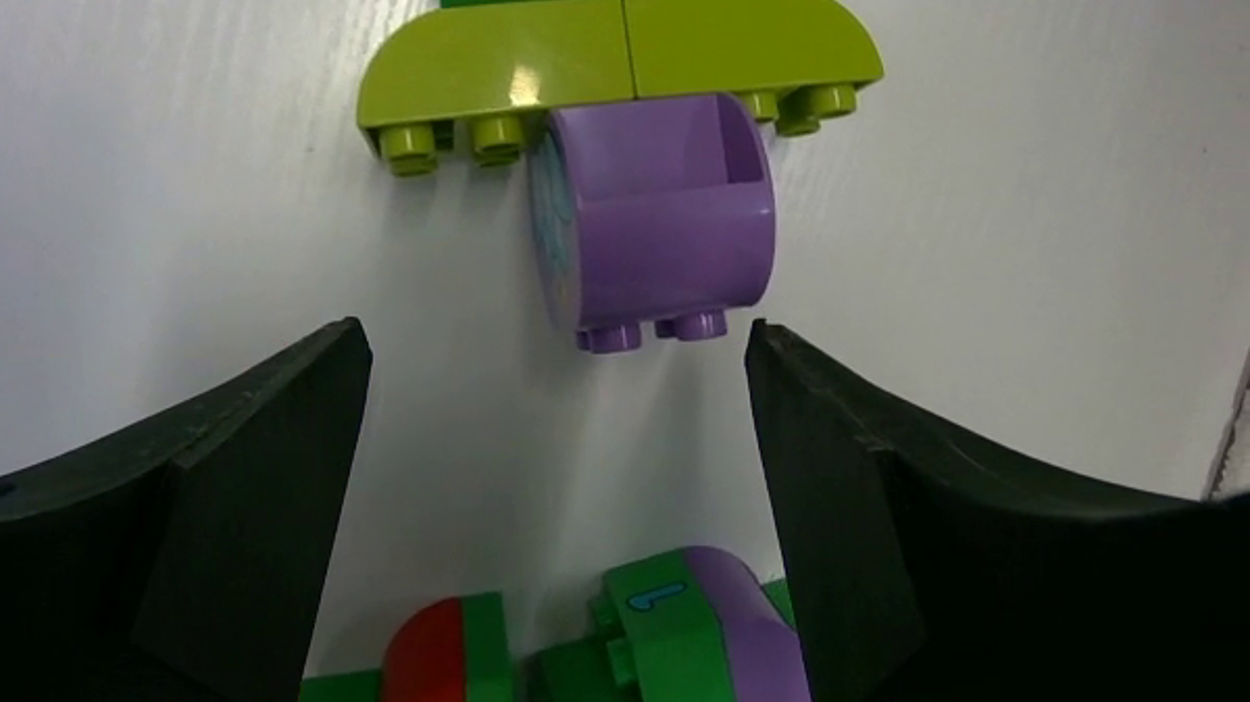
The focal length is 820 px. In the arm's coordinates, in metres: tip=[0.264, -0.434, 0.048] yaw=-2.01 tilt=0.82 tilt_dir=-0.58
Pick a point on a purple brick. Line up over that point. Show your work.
Purple brick: pixel (657, 226)
Going straight down, the gripper lands at: (536, 315)
Gap right in the image ≈ 0.014 m
Gap up in the image ≈ 0.021 m
Image right, in the arm's axes = (cos(yaw), sin(yaw)) = (cos(-2.01), sin(-2.01)) = (-0.425, -0.905)
Image up, in the arm's axes = (-sin(yaw), cos(yaw)) = (0.905, -0.425)
Move = gap right · image right + gap up · image up = 0.014 · (-0.425, -0.905) + 0.021 · (0.905, -0.425) = (0.013, -0.022) m
Target = tip + move = (0.264, -0.434) + (0.013, -0.022) = (0.277, -0.456) m
Length of the move = √(0.013² + (-0.022)²) = 0.026 m
Lined up to begin with (within 0.02 m)? 0.026 ≥ 0.02, so no
